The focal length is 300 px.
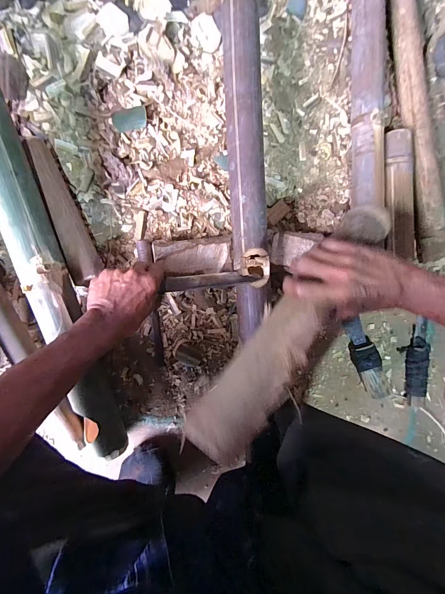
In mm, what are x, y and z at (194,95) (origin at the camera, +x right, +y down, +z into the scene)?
(-53, -372, 561)

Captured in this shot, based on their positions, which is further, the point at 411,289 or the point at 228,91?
the point at 228,91

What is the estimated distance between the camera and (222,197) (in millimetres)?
577

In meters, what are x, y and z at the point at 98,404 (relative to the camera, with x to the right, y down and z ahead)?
(-0.212, 0.185, 0.503)

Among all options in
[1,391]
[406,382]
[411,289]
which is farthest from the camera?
[406,382]

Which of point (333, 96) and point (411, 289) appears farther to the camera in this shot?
point (333, 96)

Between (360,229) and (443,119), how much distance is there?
1.392 ft

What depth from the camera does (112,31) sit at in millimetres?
521

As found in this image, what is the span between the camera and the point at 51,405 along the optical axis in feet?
1.070

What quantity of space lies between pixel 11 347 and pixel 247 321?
392mm

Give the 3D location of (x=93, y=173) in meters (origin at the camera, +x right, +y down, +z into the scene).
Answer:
(-0.233, -0.223, 0.544)

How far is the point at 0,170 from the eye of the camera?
414mm

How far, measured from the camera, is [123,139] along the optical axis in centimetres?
54.3

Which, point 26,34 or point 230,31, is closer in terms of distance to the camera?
point 230,31

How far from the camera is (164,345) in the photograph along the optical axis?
57.1 cm

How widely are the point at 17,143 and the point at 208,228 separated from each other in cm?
32.0

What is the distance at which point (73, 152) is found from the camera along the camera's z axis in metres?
0.539

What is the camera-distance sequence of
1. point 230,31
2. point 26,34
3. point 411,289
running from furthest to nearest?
point 26,34
point 230,31
point 411,289

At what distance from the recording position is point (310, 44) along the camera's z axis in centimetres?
59.5

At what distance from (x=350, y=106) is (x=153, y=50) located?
38.4 cm

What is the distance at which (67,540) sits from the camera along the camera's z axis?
32.2 cm

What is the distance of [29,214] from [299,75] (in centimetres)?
55.3

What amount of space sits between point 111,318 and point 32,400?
0.134 meters
